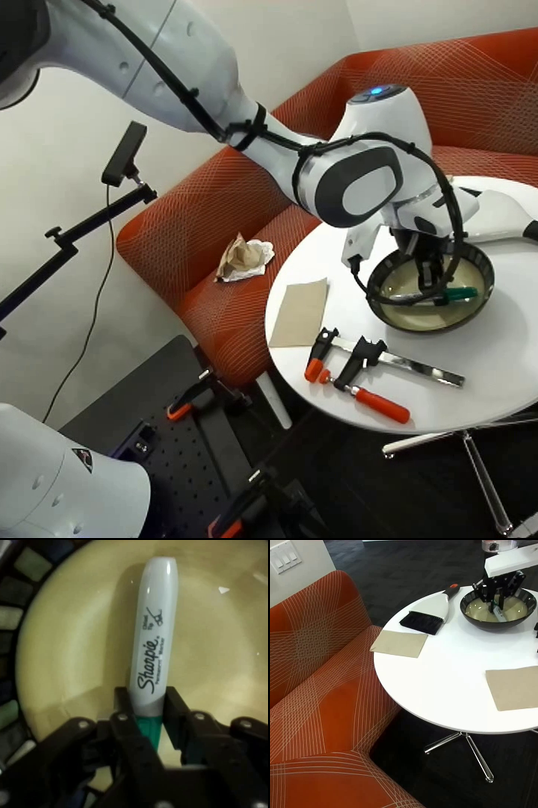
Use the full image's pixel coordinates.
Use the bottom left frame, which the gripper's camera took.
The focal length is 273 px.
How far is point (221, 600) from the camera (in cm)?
15.3
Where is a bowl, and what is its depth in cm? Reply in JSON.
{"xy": [207, 651], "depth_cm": 16.4}
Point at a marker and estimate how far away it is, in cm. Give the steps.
Location: (153, 637)
Opposite edges: (132, 651), (170, 655)
Size in pixels = √((170 - 132)² + (655 - 651)²) = 38 px
Actual size ≈ 2.0 cm
Depth = focal length × actual size / size in pixels = 273 × 2.0 / 38 = 14.4 cm
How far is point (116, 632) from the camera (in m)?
0.156
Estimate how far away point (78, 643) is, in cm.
15.7
